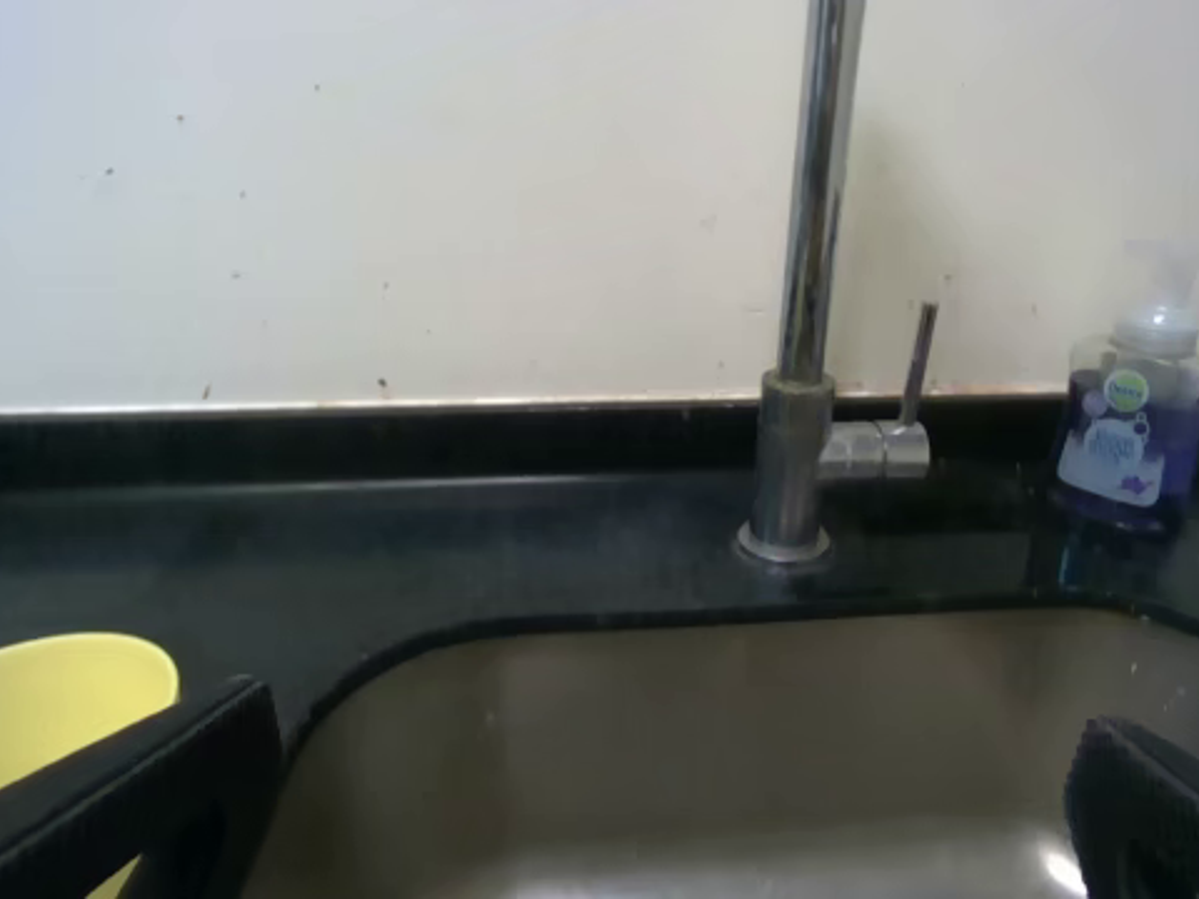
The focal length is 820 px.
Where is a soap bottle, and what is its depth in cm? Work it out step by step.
Position in the image: (1145, 385)
Edge pixels: (1101, 520), (1186, 248)
Apparent size = √((1186 − 1101)² + (520 − 248)²) = 285 px
True size ≈ 15.9 cm
Distance from the camera = focal length × true size / apparent size = 820 × 15.9 / 285 = 45.7 cm
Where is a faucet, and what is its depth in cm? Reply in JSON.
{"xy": [813, 450], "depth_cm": 40.9}
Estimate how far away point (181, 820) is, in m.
0.078
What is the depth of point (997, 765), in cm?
44.2
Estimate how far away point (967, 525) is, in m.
0.469
